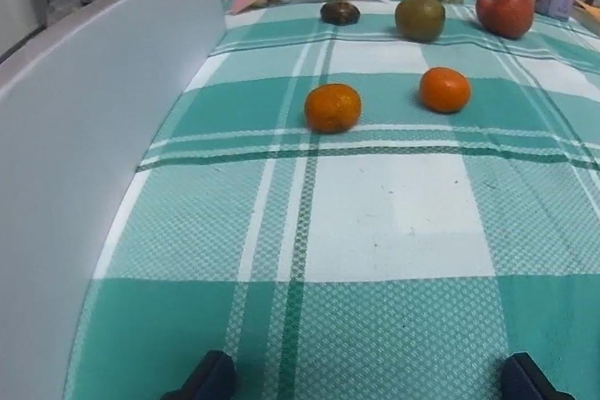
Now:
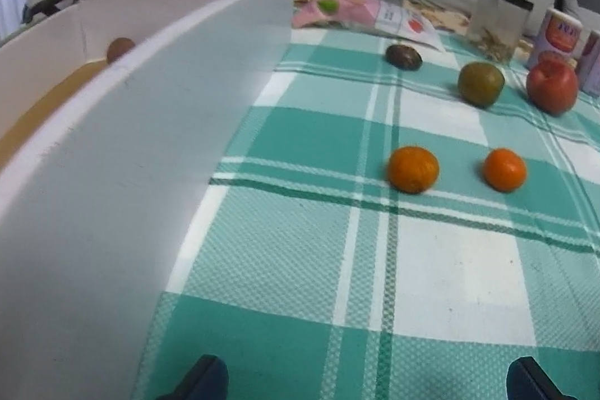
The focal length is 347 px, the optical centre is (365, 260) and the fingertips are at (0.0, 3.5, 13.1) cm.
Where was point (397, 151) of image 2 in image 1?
[311, 92]
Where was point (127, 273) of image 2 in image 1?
[46, 267]
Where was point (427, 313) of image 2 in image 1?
[346, 253]
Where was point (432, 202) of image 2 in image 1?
[359, 136]
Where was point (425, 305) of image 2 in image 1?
[344, 245]
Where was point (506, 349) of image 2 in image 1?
[452, 283]
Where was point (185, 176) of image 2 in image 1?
[107, 170]
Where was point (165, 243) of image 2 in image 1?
[90, 234]
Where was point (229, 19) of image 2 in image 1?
[133, 14]
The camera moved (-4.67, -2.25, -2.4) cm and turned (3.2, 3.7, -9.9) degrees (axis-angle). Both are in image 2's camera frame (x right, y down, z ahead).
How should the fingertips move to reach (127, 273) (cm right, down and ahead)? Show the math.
In image 1: (46, 267)
Lens distortion: too large to triangulate
Depth by eye ~ 11.2 cm
Right of the camera ~ -9.3 cm
Down from the camera ~ 0.5 cm
Offset = (right, down, depth) - fingertips = (-9.3, 0.5, 11.2) - (0.0, 3.5, 13.1) = (-9.3, -3.0, -1.9) cm
Is that point where the fingertips would close? no
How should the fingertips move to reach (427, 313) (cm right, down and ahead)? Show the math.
In image 1: (346, 253)
Lens distortion: small
With the camera's turn undone = (346, 253) rotated by (-3.2, -3.7, 9.9) degrees = (323, 267)
Disparity in x = 323 - 427 = -104 px
Pixels from centre = 323 - 365 = -42 px
Depth = (focal length * move right - pixels from centre * move ahead) / disparity = (347 * (-4.67) - (-42) * (-2.4)) / (-104) = (-1620.49 - 100.8) / (-104) = -1721.29 / (-104) = 16.6 cm
Right of the camera = (x - centre x) * depth / focal length = (427 - 365) * 16.6 / 347 = 3.0 cm
Down from the camera = (y - centre y) * depth / focal length = (313 - 260) * 16.6 / 347 = 2.5 cm
Offset = (right, down, depth) - fingertips = (3.0, 2.5, 16.6) - (0.0, 3.5, 13.1) = (3.0, -1.0, 3.5) cm
Is that point where the fingertips would close? no
